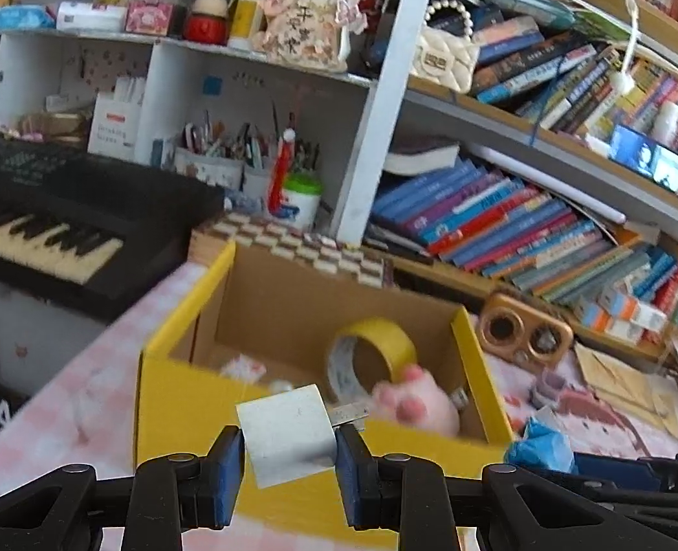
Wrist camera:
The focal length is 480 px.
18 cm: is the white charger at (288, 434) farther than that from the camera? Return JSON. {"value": false}
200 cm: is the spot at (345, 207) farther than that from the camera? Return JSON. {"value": false}
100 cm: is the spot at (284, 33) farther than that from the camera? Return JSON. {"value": false}
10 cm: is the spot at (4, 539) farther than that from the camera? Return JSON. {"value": false}
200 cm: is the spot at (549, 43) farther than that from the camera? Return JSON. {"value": false}
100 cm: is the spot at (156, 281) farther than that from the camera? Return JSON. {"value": false}
